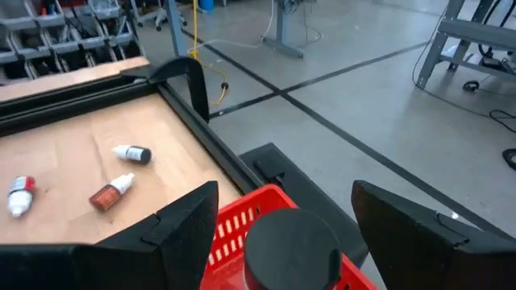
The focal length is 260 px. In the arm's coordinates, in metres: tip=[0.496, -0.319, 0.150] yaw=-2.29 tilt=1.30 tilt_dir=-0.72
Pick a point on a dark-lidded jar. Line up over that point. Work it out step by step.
Dark-lidded jar: pixel (292, 242)
Where the gripper would land: (282, 229)
Offset right in the image ≈ 0.004 m
Offset up in the image ≈ -0.007 m
Image right, in the arm's axes = (cos(yaw), sin(yaw)) = (cos(-2.29), sin(-2.29)) = (-0.659, -0.752)
Image up, in the arm's axes = (-sin(yaw), cos(yaw)) = (0.752, -0.659)
Move = offset right × image right + offset up × image up = 0.004 × (-0.659, -0.752) + (-0.007) × (0.752, -0.659) = (-0.008, 0.002) m
New position = tip + move = (0.496, -0.319) + (-0.008, 0.002) = (0.488, -0.317) m
Distance to move = √((-0.008)² + 0.002²) = 0.008 m
Lined up to begin with (within 0.02 m)? 0.008 < 0.02, so yes
